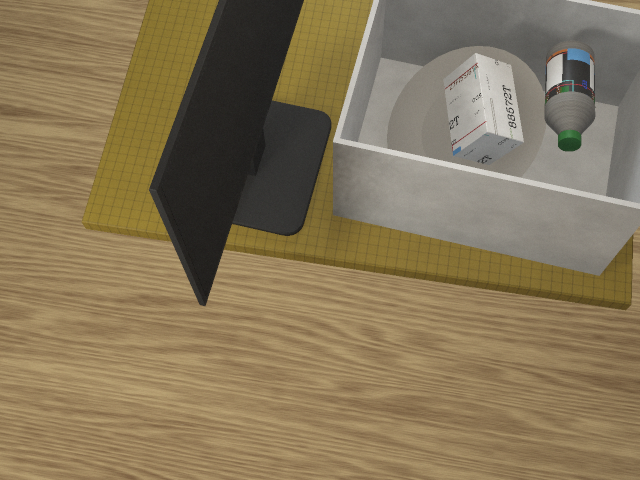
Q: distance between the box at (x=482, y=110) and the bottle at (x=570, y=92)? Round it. 12 cm.
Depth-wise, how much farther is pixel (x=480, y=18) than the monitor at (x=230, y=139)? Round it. 20 cm.
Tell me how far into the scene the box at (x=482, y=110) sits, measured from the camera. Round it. 113 cm.
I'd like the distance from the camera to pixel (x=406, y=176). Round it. 112 cm.
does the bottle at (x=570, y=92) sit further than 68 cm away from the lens Yes.
